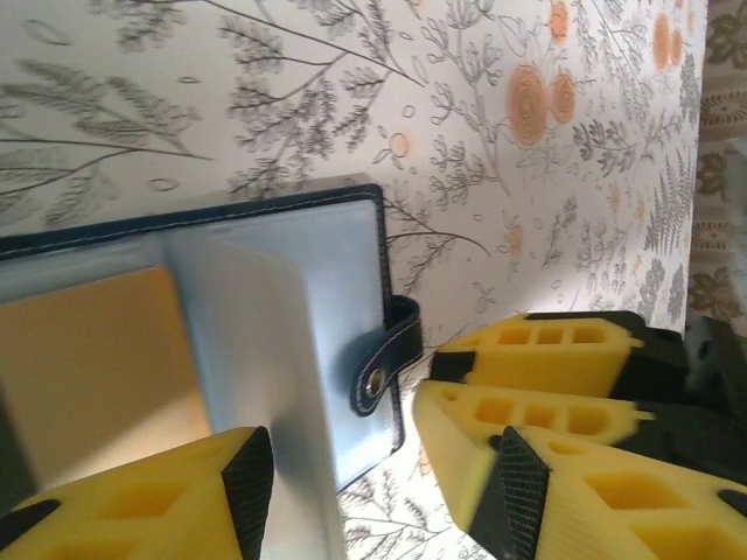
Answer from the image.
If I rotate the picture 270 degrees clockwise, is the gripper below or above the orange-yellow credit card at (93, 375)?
above
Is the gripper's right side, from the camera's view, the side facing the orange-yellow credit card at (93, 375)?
no
